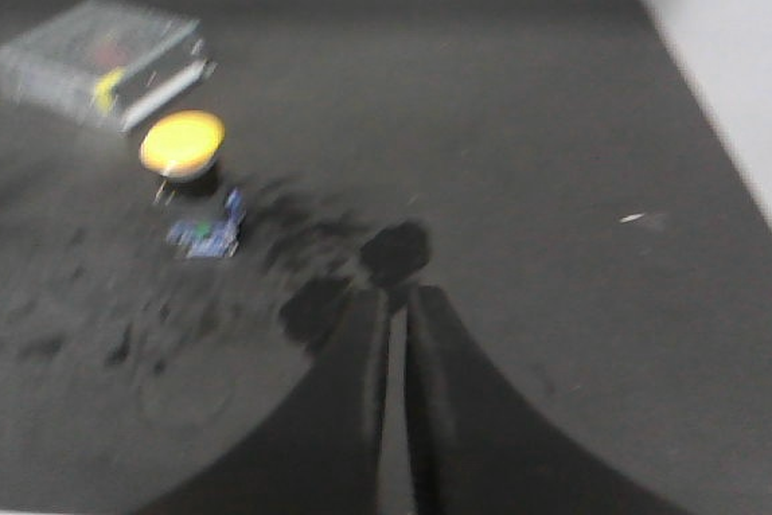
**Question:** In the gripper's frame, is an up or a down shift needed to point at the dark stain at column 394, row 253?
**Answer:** Down

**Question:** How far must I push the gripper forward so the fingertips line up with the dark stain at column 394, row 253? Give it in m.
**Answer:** Roughly 0.235 m

